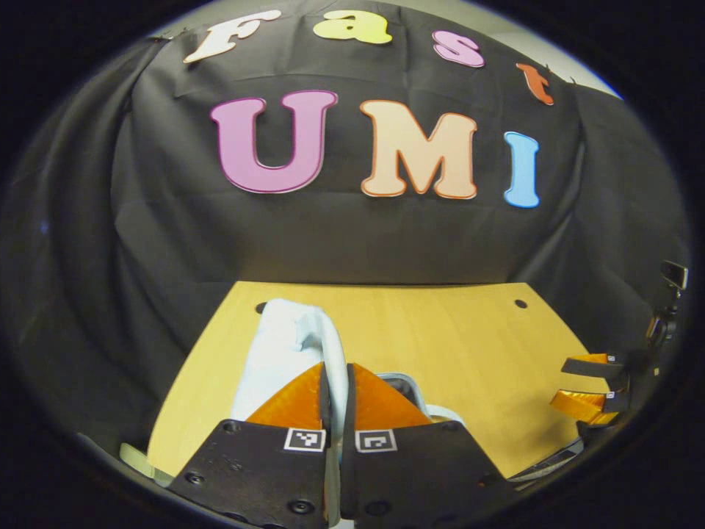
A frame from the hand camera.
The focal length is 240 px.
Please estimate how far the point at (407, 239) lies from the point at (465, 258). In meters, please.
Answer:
0.216
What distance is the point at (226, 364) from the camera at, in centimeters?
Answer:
42.3
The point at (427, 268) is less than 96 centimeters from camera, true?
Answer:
yes
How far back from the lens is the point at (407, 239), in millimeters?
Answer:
642
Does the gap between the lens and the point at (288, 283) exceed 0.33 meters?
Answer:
yes
